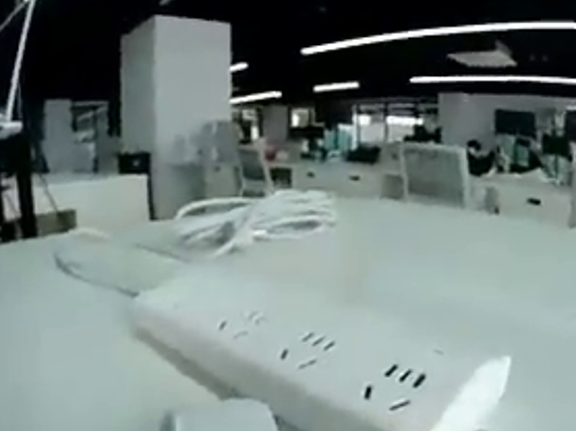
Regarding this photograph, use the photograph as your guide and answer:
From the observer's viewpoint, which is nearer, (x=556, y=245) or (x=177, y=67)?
(x=556, y=245)

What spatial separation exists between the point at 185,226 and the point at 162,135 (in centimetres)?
429.2

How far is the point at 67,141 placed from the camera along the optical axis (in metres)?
5.24

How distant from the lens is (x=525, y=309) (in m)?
0.31

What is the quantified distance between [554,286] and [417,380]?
0.30 meters

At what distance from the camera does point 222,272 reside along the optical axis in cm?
29.3

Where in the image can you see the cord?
[260, 214]

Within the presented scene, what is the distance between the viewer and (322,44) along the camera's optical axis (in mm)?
5063

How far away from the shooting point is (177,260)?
463mm

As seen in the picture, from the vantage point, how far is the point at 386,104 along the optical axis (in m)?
5.27

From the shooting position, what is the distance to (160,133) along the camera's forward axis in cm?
451.5

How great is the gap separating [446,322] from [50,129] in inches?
235.78

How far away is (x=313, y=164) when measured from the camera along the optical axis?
11.041 ft

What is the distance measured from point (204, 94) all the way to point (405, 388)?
4.83 m

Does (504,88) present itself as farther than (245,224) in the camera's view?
Yes

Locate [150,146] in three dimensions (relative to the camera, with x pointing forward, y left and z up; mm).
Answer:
(4584, 1478, 786)

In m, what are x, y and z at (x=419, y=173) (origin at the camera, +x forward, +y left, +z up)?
(2.383, -0.738, 0.251)

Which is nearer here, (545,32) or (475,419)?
(475,419)
